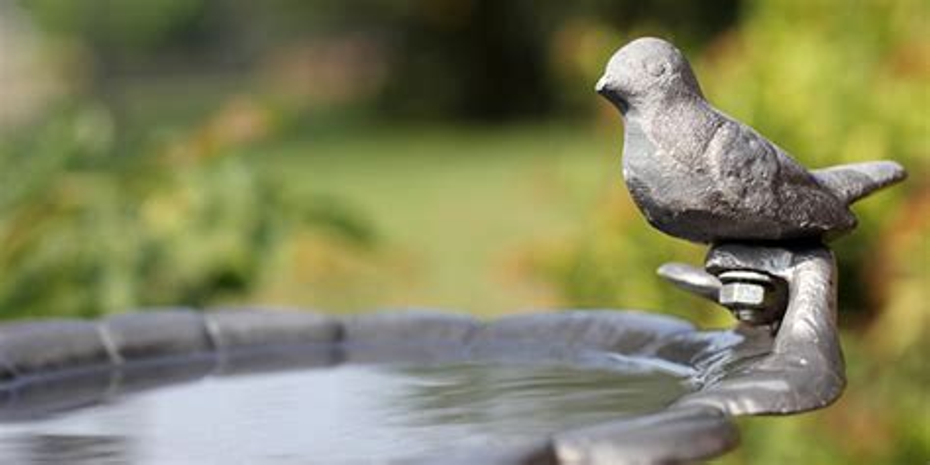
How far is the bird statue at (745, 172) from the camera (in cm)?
153.0
